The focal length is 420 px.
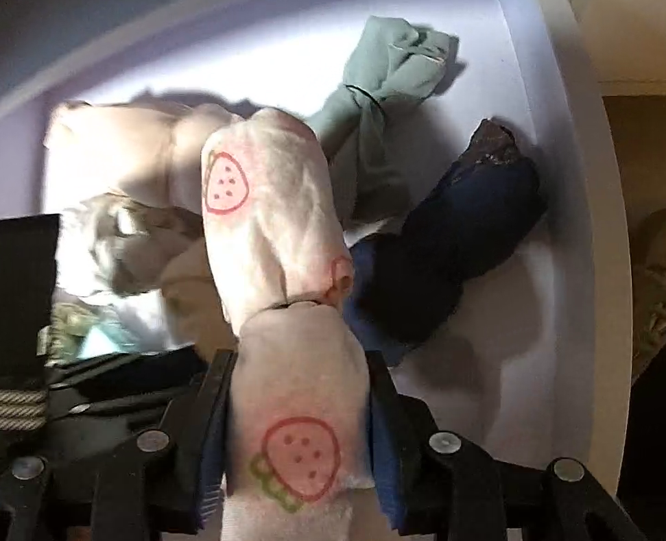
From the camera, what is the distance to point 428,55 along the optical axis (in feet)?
0.643

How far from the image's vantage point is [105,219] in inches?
8.53

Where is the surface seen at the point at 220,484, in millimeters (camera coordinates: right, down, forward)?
(-25, 50, 87)

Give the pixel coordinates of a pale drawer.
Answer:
(560, 197)

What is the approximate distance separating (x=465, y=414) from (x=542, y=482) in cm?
15.0

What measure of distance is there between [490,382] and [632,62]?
0.753 ft

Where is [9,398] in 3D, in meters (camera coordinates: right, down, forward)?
(-0.099, 0.042, 0.098)

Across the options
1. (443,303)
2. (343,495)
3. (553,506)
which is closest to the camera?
(553,506)

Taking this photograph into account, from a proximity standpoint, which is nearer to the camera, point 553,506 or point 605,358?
point 553,506

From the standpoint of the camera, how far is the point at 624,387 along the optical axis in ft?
0.420

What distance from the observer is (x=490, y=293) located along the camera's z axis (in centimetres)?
20.9

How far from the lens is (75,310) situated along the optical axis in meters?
0.258

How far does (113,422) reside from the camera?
0.392 ft

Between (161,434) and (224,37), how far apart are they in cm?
26.9

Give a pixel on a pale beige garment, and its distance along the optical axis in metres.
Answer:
[121, 155], 0.213 metres

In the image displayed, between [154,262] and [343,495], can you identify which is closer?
[343,495]

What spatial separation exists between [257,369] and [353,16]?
8.85 inches

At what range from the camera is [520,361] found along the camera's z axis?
0.205 metres

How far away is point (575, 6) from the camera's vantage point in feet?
0.524

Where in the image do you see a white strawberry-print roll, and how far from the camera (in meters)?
(279, 210), 0.119 meters
